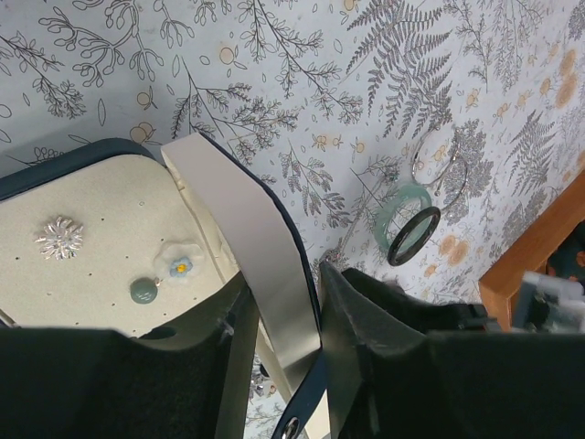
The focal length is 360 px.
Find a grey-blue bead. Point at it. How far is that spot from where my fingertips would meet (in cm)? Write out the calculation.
Where the fingertips would meet: at (285, 268), depth: about 14.9 cm
Grey-blue bead: at (143, 288), depth: about 20.4 cm
Forward = object depth - fingertip depth = 20.4 - 14.9 = 5.5 cm
Right of the fingertips: about -8.4 cm
Down from the fingertips: about 1.9 cm
Total distance = sqrt(forward^2 + right^2 + down^2) = sqrt(5.5^2 + (-8.4)^2 + 1.9^2) = 10.2 cm
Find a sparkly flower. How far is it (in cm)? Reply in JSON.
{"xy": [61, 240], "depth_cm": 17.4}
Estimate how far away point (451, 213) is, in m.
0.419
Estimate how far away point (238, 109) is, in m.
0.226
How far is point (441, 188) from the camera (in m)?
0.385
